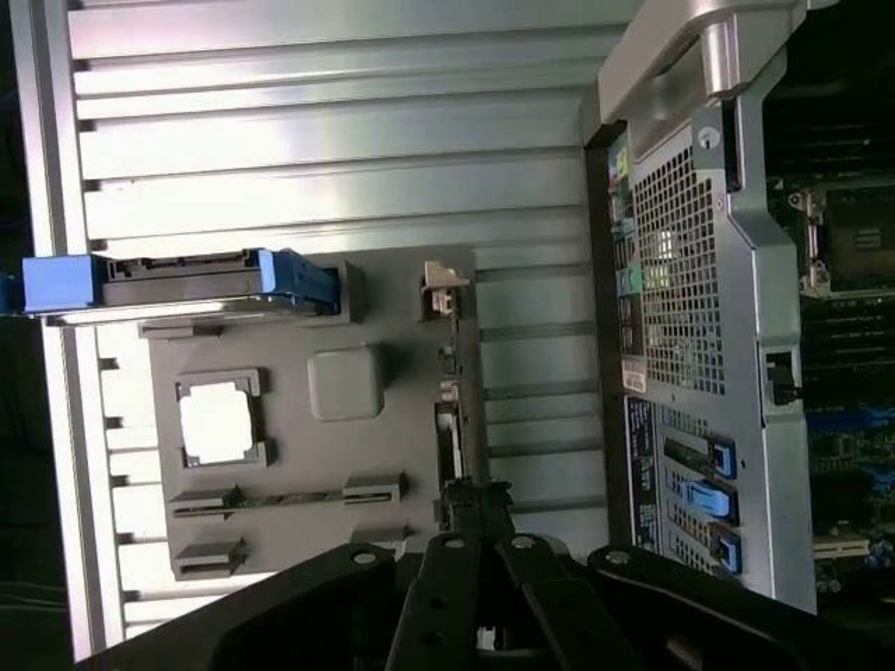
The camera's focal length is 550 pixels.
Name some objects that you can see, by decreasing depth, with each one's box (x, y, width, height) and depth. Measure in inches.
1. computer circuit board: [768, 173, 127, 435]; 13.8 in
2. silver metal computer case: [582, 0, 233, 611]; 9.8 in

